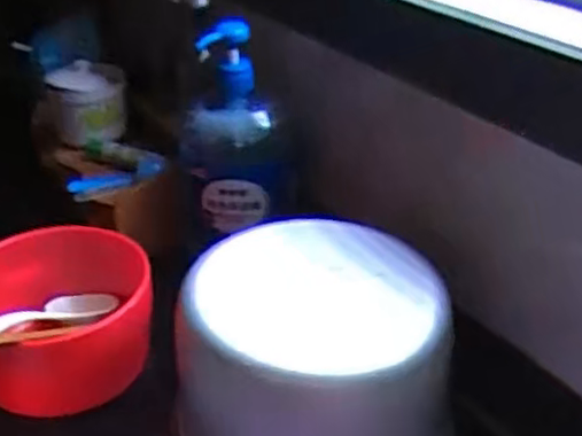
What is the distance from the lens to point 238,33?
0.724 m

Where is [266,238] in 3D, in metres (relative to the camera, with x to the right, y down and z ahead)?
(-0.021, 0.017, 0.655)

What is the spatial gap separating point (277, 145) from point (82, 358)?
0.306 m

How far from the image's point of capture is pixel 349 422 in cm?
53.1

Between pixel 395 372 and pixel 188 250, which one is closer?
pixel 395 372

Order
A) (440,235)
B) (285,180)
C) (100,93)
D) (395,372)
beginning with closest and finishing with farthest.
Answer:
(395,372)
(440,235)
(285,180)
(100,93)

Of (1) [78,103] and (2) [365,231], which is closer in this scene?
(2) [365,231]

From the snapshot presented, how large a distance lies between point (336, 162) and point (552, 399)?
0.323 meters

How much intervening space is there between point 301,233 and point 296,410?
168mm

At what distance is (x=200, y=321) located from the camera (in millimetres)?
542

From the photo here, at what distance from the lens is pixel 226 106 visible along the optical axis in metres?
0.736

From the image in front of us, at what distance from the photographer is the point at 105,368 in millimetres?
607

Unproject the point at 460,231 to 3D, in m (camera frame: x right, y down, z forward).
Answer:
(0.152, 0.012, 0.690)

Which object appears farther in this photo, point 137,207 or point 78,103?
point 78,103

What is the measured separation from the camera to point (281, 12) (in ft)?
2.422

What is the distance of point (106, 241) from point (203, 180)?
0.389ft

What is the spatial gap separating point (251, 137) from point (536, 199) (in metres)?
0.288

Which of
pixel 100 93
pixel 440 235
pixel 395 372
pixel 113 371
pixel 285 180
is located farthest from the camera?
pixel 100 93

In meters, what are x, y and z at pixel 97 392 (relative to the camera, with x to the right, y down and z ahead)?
(-0.159, 0.144, 0.613)

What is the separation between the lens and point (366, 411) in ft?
1.721

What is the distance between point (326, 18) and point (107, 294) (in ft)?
1.127

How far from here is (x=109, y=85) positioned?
0.915 metres

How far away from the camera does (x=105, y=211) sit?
2.716ft
